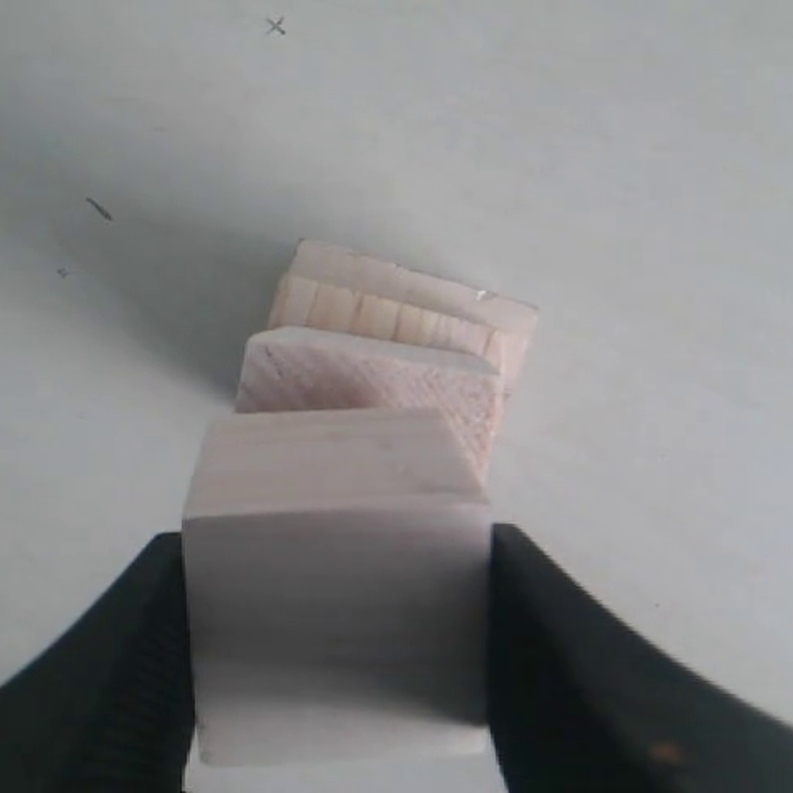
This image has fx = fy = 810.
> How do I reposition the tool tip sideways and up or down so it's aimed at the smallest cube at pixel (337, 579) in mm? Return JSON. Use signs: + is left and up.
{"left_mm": 0, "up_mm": 9}
